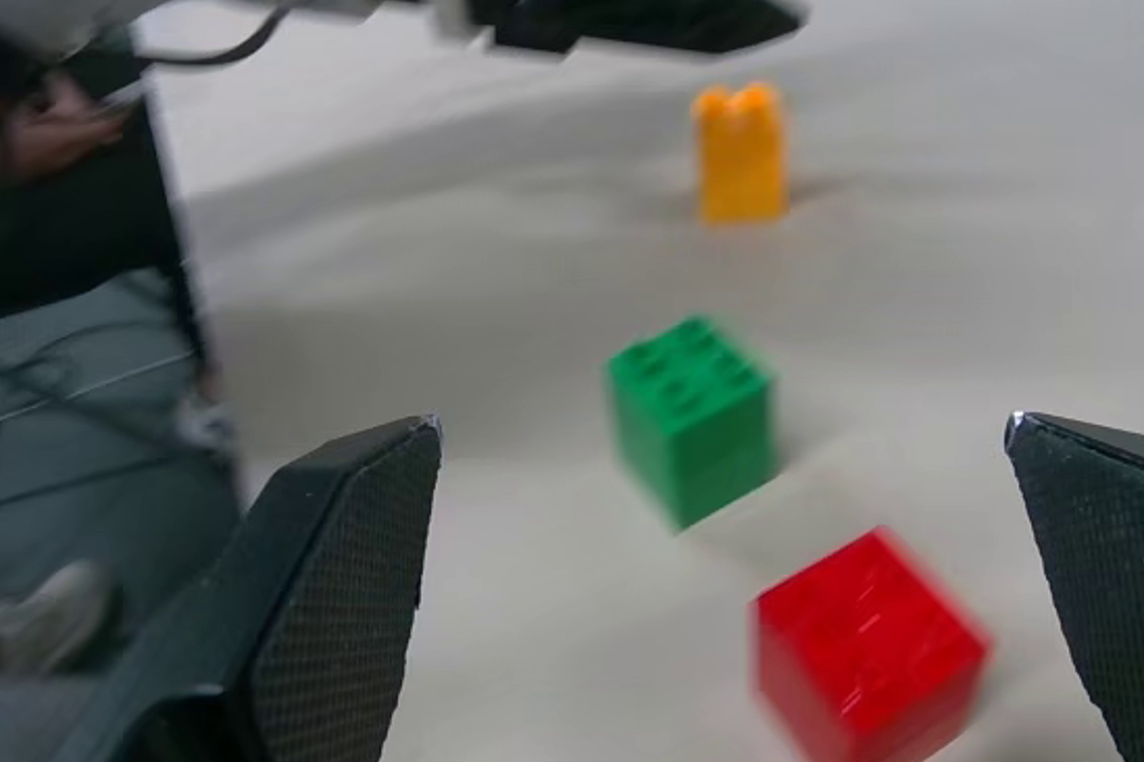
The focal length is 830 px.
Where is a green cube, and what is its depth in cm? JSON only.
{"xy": [697, 417], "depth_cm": 18.1}
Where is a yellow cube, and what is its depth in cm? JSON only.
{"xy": [740, 155], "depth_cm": 28.7}
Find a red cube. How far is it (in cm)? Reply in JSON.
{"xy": [865, 663], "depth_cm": 13.3}
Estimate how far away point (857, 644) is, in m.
0.135
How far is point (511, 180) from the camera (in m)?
0.344
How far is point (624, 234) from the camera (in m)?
0.307
